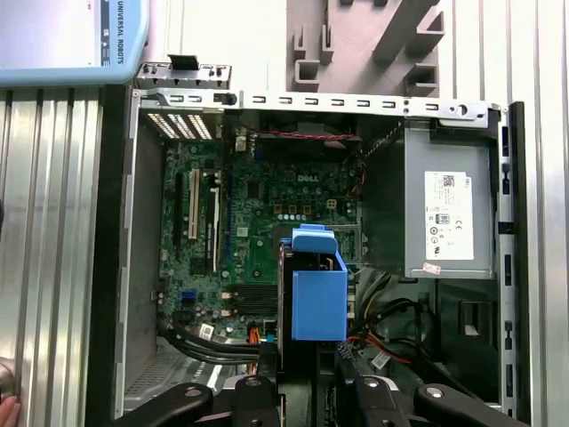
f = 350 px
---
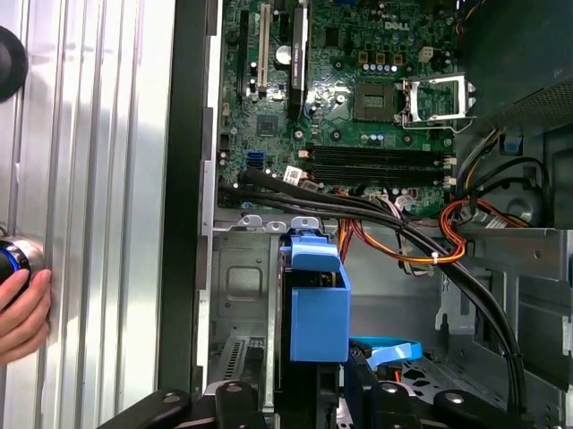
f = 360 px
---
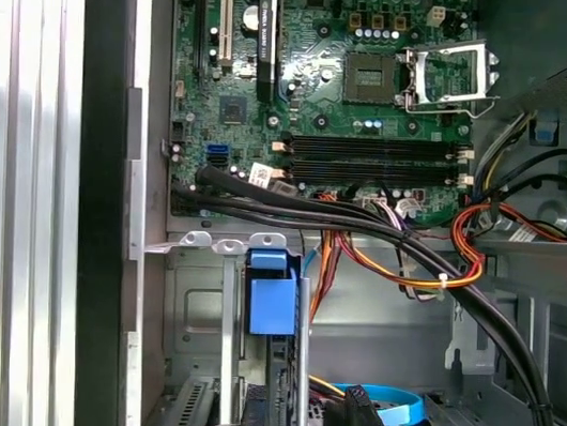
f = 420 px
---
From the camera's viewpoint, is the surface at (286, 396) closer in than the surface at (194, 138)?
yes

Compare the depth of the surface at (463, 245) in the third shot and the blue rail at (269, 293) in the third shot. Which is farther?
The surface at (463, 245) in the third shot is deeper.

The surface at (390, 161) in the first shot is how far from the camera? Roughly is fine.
The camera is 0.35 metres from the surface at (390, 161) in the first shot.

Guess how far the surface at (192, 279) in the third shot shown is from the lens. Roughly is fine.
The surface at (192, 279) in the third shot shown sits about 0.35 metres away.

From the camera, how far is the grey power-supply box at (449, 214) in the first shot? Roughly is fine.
Roughly 0.31 metres.

